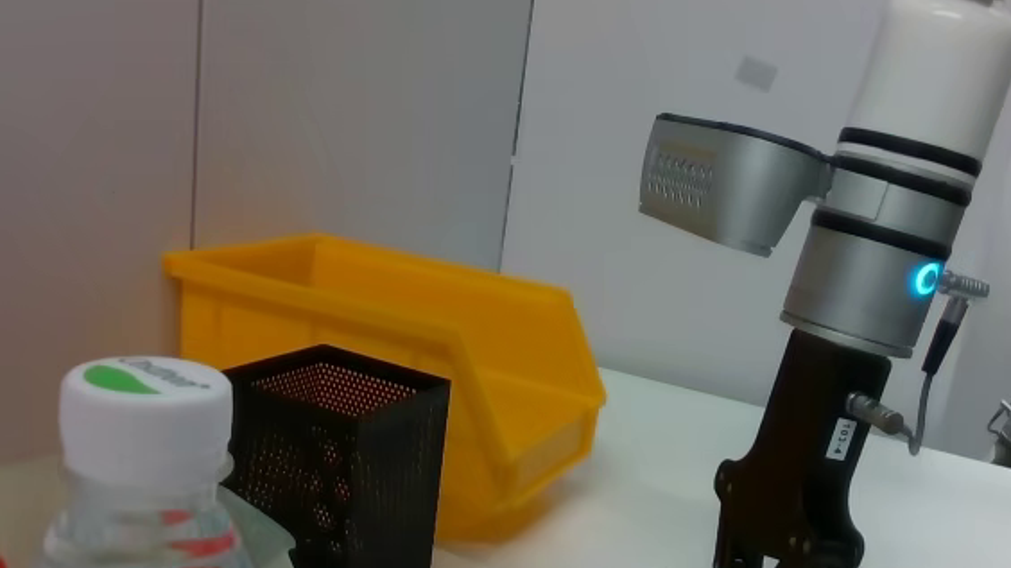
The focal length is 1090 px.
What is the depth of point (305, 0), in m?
0.65
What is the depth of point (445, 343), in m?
0.53
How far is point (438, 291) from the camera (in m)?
0.68
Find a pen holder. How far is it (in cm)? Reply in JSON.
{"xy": [341, 430], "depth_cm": 42.2}
